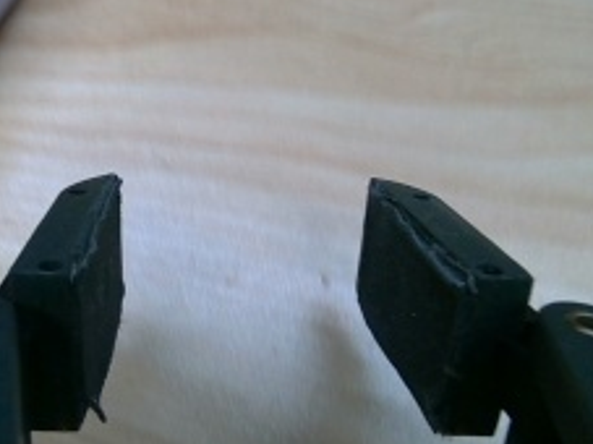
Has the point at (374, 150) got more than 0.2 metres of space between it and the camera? No.
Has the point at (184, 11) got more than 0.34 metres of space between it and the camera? No.
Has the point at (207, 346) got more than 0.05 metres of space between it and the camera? Yes.
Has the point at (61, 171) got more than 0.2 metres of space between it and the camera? No.
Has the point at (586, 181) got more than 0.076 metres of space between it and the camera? Yes.
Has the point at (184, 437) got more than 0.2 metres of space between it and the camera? No.
